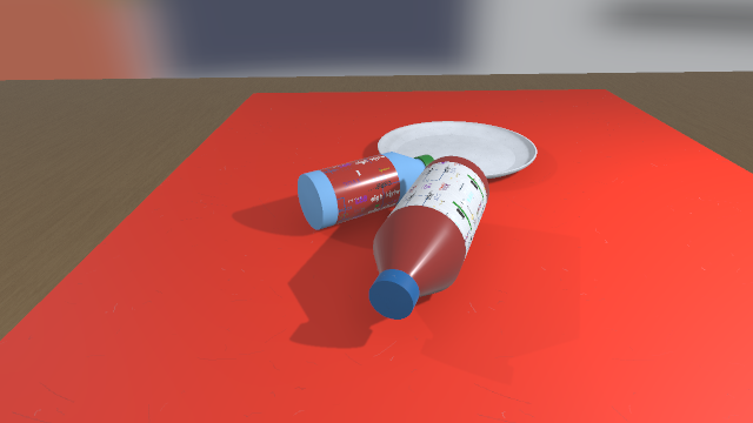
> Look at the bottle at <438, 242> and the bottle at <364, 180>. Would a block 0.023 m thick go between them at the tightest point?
no
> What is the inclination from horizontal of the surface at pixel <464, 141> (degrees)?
0°
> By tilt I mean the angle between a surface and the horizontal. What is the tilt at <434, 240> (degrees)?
45°
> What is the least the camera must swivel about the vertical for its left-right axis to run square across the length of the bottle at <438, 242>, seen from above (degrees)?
22°
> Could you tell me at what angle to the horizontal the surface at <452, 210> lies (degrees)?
35°
